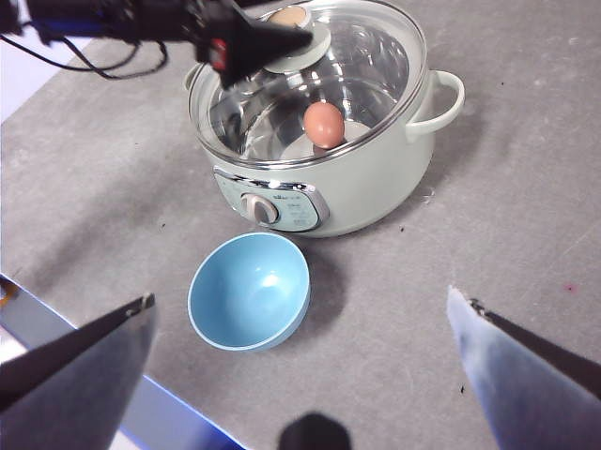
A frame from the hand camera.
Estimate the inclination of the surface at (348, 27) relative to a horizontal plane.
71°
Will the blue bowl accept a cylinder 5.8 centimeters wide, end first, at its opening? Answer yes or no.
yes
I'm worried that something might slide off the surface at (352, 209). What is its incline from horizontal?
89°
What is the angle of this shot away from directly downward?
36°
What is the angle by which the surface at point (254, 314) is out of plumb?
84°
